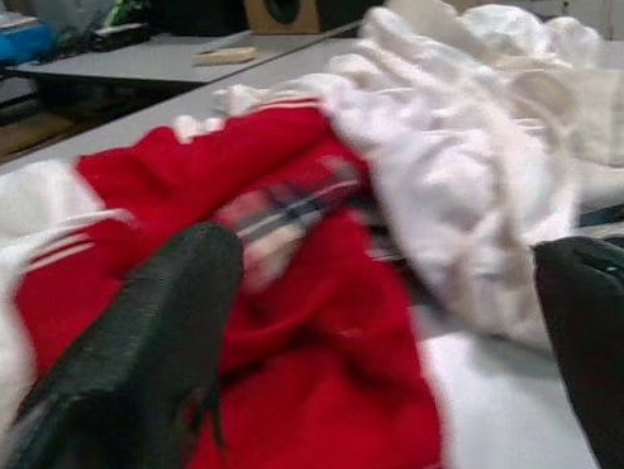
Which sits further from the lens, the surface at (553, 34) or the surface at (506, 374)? Probably the surface at (553, 34).
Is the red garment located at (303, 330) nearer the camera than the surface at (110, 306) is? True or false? false
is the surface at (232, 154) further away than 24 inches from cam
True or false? false
